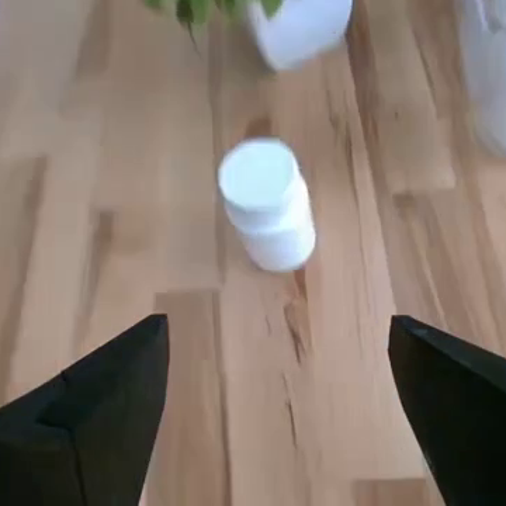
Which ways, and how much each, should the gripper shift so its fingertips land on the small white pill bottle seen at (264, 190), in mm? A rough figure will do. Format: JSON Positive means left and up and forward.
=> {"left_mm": 1, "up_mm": 12, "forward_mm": 101}
